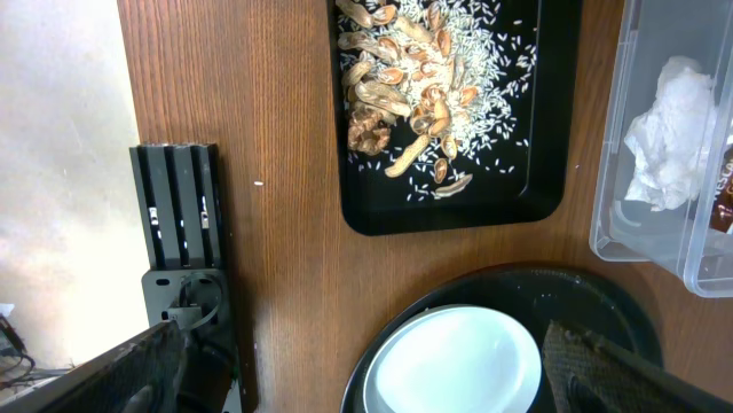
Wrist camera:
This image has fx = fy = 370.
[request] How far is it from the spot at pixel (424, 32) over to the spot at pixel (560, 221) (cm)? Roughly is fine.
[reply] 22
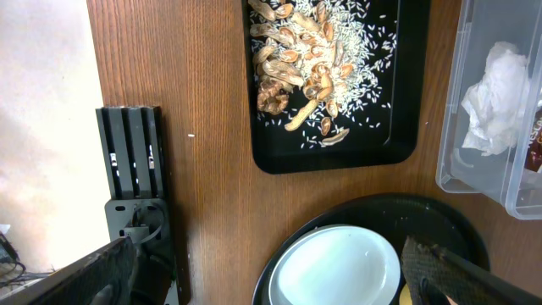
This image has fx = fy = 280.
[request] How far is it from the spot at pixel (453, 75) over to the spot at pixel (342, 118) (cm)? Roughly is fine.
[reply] 15
